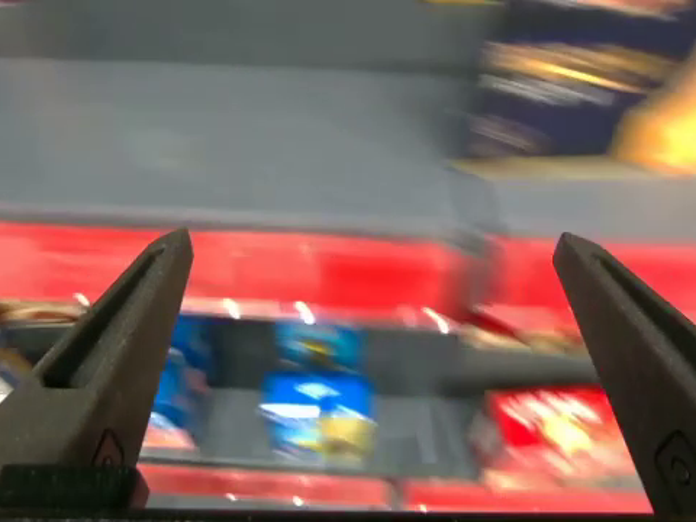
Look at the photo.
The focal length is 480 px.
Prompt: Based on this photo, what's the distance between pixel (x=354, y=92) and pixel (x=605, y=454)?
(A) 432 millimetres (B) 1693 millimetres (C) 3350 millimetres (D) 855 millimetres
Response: (A) 432 millimetres

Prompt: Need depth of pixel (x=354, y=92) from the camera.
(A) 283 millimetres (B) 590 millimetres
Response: (A) 283 millimetres

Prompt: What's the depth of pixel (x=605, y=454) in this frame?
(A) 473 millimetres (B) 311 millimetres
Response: (A) 473 millimetres

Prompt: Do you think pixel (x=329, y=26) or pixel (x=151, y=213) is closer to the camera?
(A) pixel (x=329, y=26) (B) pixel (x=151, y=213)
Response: (B) pixel (x=151, y=213)

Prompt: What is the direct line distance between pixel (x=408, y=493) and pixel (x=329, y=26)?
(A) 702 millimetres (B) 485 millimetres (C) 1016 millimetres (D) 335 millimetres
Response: (B) 485 millimetres

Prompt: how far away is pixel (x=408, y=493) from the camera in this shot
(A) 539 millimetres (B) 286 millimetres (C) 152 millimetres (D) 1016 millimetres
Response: (A) 539 millimetres

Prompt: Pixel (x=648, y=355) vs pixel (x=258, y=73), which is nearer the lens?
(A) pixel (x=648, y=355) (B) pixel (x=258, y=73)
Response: (A) pixel (x=648, y=355)

